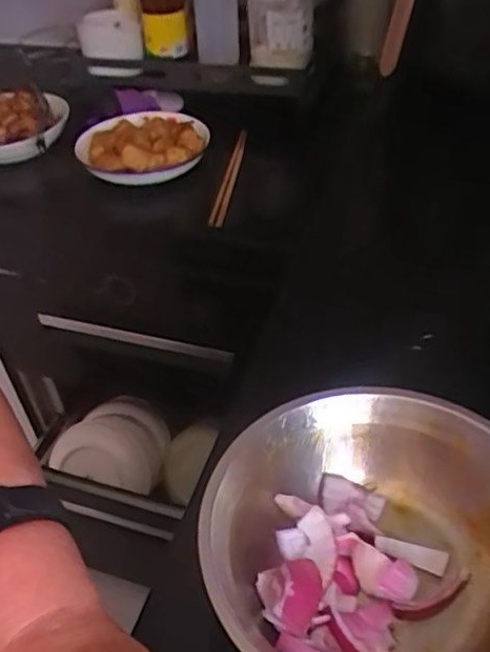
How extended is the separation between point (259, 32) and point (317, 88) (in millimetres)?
125

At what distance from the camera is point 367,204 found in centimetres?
106.7

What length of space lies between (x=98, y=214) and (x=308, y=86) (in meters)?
0.390

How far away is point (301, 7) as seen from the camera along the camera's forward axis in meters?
0.916

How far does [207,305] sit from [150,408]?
0.366 metres

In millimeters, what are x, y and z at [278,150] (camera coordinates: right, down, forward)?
(55, -296, 1055)

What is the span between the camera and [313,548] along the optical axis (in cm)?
36.4

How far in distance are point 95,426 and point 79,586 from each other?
96.4 centimetres

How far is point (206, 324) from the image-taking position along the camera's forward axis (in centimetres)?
96.9

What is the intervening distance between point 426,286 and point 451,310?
0.227ft

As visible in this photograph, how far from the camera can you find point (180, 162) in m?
0.845

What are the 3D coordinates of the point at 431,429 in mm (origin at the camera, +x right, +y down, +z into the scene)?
(123, 70, 397)

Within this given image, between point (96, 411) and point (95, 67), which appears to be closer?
point (95, 67)

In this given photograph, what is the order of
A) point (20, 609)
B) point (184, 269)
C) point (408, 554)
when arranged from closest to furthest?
point (20, 609) < point (408, 554) < point (184, 269)

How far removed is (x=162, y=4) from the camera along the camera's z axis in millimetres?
950

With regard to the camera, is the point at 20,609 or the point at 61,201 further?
the point at 61,201

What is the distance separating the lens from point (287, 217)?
3.610 feet

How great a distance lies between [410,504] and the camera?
404mm

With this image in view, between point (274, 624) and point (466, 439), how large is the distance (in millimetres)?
168

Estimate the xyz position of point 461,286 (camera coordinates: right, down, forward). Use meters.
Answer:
(0.373, -0.066, 1.064)

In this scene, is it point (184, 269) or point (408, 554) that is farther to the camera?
point (184, 269)

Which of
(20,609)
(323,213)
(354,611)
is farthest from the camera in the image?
(323,213)

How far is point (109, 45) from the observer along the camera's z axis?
1002 millimetres
